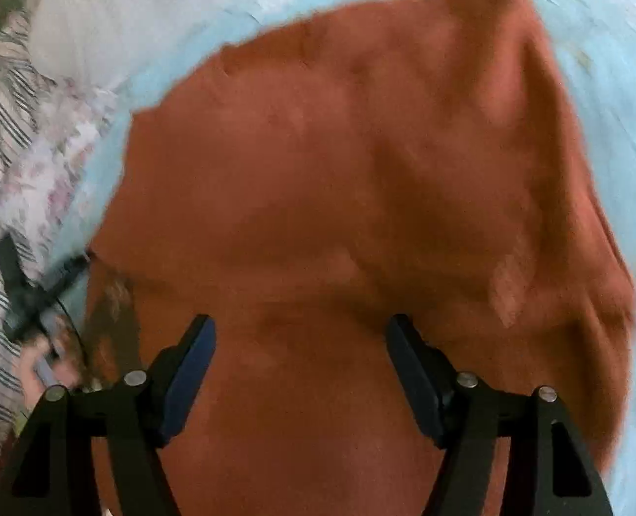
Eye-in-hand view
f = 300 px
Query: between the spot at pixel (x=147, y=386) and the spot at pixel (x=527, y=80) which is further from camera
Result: spot at pixel (x=527, y=80)
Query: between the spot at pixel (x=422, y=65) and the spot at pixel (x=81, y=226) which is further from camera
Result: spot at pixel (x=81, y=226)
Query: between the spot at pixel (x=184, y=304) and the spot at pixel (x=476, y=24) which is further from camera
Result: spot at pixel (x=184, y=304)
